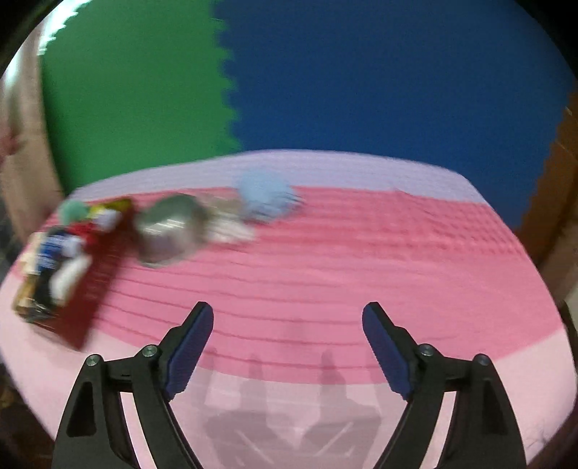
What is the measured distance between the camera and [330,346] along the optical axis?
0.170m

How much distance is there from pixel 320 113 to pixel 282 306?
0.407 metres

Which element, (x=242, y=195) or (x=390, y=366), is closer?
(x=390, y=366)

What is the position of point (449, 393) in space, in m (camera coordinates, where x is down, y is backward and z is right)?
(0.127, -0.119, 0.138)

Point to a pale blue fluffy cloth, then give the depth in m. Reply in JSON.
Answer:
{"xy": [265, 197], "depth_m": 0.291}

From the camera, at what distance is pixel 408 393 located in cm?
5.4

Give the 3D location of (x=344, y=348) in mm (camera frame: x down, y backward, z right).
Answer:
(87, -167, 47)

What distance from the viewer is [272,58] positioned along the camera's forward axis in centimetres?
33.6

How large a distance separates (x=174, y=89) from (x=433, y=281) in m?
0.619

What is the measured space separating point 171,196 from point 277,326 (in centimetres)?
22.8

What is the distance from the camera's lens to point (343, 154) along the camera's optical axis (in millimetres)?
459

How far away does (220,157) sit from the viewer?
490 millimetres

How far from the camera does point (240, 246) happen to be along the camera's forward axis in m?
0.265

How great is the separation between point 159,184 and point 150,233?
241mm

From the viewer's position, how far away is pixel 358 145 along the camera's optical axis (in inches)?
17.75

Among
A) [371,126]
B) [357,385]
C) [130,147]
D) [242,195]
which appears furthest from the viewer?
[130,147]

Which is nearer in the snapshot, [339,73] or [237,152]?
[339,73]

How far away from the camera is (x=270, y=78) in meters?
0.369
